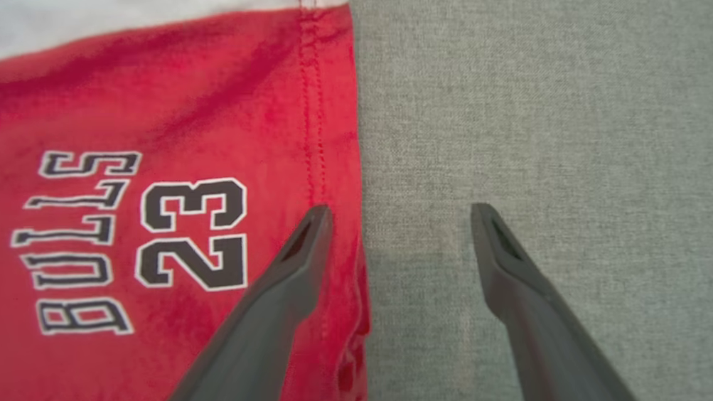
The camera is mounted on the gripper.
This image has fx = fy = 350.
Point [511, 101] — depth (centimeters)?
13.2

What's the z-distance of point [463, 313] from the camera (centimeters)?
12.0

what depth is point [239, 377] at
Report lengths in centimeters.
6.4

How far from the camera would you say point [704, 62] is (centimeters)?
13.6

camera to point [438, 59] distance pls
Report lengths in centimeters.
13.5

